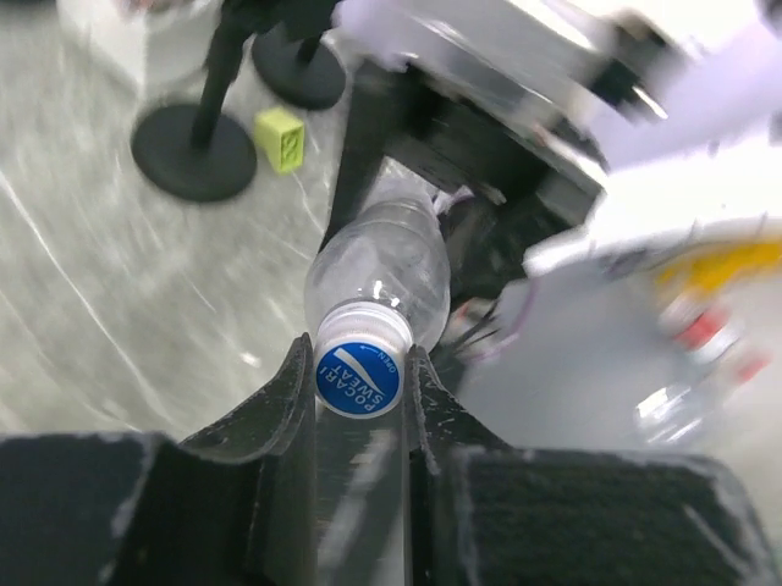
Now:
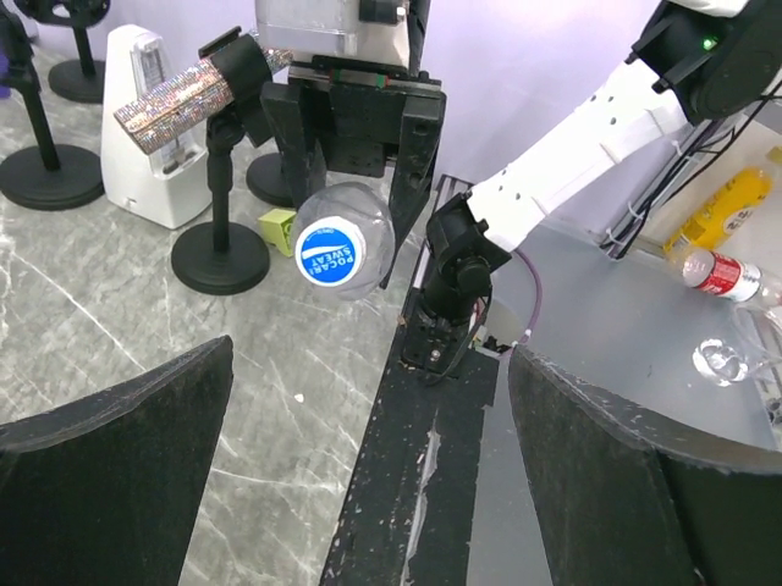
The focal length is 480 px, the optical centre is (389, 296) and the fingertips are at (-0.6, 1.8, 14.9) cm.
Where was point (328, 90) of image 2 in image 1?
[449, 98]
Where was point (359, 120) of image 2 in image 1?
[468, 151]
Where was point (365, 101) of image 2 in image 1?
[494, 143]
